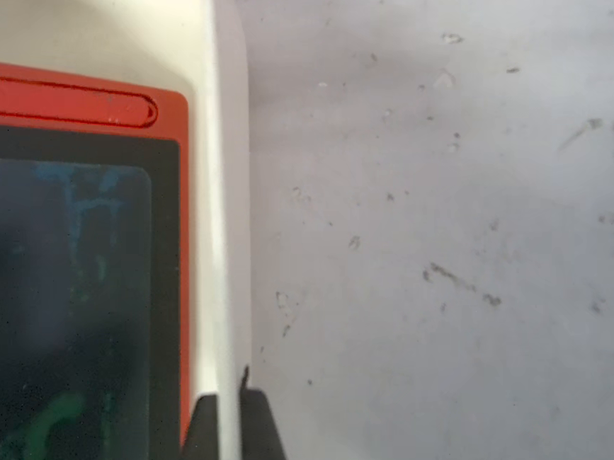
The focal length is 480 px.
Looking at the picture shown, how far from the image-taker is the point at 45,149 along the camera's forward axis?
118 mm

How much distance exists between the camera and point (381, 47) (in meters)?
0.13

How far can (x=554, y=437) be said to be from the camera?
119 millimetres

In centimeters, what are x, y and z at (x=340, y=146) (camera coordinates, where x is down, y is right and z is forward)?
(-2.2, 0.9, 13.7)

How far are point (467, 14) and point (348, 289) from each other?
7.4 centimetres

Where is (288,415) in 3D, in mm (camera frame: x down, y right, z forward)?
(46, -6, 140)

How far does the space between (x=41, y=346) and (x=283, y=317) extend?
0.07 meters

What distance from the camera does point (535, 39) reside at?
121mm

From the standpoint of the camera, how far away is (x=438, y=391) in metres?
0.13

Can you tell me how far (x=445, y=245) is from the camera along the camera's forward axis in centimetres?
12.7

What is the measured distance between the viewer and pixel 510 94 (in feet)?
0.40

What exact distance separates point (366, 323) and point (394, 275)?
1.4 cm

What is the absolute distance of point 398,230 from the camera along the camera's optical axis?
131 mm

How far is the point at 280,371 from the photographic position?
141 mm

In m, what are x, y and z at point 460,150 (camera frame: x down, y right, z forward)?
(-0.019, 0.037, 0.126)

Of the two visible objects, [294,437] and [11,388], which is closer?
[11,388]

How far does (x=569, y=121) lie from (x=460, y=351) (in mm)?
55

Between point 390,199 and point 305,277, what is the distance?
3.1 cm
